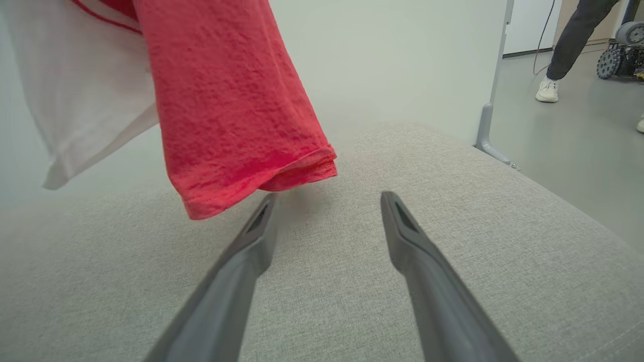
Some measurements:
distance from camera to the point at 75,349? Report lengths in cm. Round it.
About 20cm.
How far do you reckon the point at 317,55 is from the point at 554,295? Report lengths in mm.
About 738mm.
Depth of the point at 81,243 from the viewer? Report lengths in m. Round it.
About 0.31m.
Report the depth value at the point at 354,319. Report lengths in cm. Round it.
About 20cm.
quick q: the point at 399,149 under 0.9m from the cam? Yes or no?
Yes.
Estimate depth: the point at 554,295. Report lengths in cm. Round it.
About 20cm.
